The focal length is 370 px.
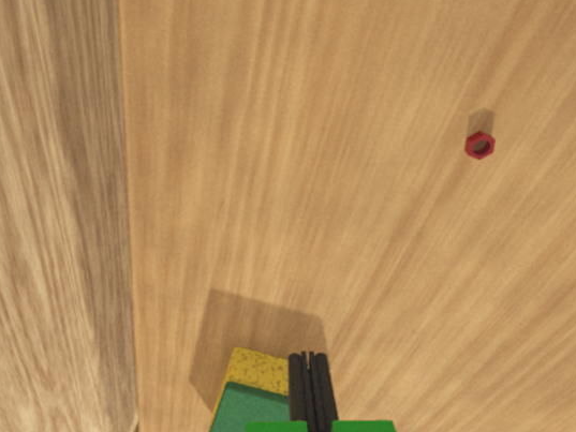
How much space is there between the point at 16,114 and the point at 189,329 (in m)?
0.34

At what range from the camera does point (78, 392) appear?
73.9 centimetres

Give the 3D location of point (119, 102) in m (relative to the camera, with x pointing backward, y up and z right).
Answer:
(-0.642, 0.198, -0.295)

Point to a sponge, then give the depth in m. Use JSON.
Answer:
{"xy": [246, 402], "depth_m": 0.233}

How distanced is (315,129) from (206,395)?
0.791ft

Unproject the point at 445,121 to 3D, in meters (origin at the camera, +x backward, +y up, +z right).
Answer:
(-0.155, 0.038, 0.064)

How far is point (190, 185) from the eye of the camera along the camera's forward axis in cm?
18.3

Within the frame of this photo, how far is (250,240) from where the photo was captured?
0.20 m

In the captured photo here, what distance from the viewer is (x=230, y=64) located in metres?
0.15

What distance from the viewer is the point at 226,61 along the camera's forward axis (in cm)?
14.9

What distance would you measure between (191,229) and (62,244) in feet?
1.52

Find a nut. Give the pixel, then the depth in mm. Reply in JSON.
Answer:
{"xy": [482, 151], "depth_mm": 158}

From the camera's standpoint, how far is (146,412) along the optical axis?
323mm

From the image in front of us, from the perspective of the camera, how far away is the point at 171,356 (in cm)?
27.0

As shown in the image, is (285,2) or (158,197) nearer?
(285,2)

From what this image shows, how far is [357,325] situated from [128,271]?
0.78m

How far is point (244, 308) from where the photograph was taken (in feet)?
0.76
